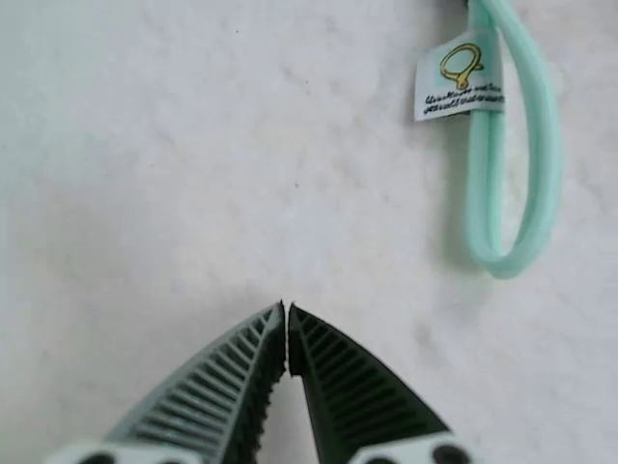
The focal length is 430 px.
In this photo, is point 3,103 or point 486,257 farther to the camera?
point 3,103

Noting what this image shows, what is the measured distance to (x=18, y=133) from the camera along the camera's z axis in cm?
20.4

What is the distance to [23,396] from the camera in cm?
18.6

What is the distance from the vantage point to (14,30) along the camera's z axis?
0.21 meters

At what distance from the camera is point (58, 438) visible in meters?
0.18

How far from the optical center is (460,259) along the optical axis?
15.6 centimetres

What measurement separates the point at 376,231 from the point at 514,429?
0.08 meters

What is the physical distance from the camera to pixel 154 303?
0.585 ft

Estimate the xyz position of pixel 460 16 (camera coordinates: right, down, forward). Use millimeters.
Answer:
(57, -84, 168)

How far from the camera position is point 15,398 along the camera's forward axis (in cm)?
18.6

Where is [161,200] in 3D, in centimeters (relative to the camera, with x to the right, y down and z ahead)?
(-6.3, -1.5, 18.4)

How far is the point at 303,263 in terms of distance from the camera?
6.61 inches

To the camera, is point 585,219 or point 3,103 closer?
point 585,219

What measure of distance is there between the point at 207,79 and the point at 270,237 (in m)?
0.07

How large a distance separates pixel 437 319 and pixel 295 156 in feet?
0.27

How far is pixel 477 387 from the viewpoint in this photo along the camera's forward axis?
0.486 ft

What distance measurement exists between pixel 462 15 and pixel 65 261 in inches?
7.52

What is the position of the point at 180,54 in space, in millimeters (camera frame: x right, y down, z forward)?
(-57, -79, 192)

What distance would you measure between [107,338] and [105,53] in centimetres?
12.7

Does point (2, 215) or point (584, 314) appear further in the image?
point (2, 215)

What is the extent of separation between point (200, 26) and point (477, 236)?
14.5 centimetres
